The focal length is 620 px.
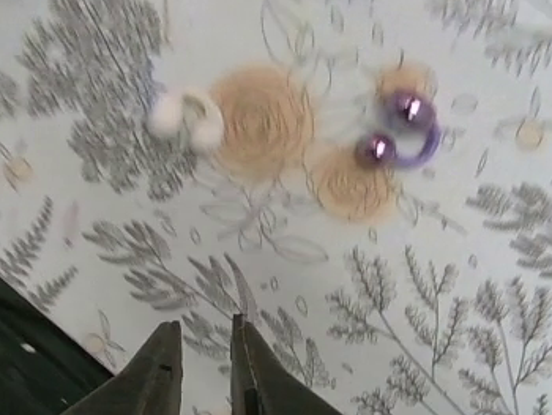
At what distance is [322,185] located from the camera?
9.15 inches

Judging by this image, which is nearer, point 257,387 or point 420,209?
point 257,387

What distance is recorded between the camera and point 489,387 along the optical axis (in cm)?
23.5

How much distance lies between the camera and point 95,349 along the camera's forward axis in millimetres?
232

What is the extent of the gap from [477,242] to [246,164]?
3.49 inches

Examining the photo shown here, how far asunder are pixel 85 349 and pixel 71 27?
0.12 metres

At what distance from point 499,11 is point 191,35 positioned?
0.11 metres

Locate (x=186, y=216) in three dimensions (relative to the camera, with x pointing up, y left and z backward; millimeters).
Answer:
(-4, 34, -232)

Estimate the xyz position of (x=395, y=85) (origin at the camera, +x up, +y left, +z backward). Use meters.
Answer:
(0.043, -0.042, -0.232)

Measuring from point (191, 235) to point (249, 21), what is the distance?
8.1cm

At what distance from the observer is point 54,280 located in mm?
231

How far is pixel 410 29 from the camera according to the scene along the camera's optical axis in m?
0.23

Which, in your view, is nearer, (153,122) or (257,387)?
(257,387)

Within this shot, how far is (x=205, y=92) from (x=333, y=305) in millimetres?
92

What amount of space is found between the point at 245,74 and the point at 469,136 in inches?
3.30

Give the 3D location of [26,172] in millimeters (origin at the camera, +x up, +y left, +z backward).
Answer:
(13, 96, -231)

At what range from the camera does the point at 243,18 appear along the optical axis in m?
0.23

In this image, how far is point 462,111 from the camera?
23.3 centimetres

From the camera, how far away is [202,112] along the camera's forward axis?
0.23m

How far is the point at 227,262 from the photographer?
0.23m
